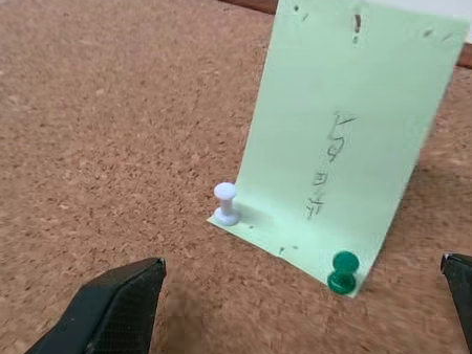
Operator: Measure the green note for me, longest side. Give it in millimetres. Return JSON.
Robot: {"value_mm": 73}
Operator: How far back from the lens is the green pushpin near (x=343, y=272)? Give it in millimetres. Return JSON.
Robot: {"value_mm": 107}
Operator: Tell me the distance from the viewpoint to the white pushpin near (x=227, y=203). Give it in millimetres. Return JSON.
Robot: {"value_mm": 122}
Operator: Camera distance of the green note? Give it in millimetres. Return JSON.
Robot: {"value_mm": 116}
